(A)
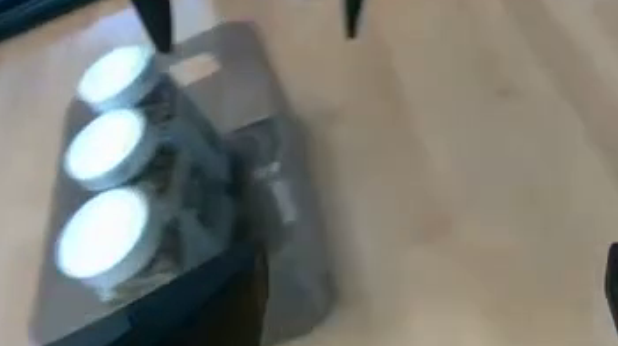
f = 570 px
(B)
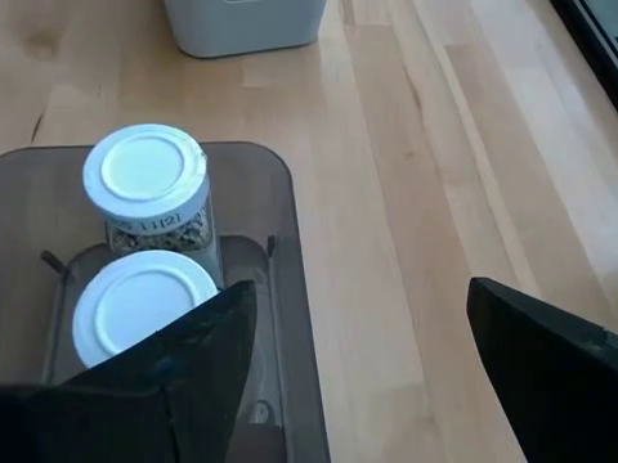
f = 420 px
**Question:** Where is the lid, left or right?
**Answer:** left

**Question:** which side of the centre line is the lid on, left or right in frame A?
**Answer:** left

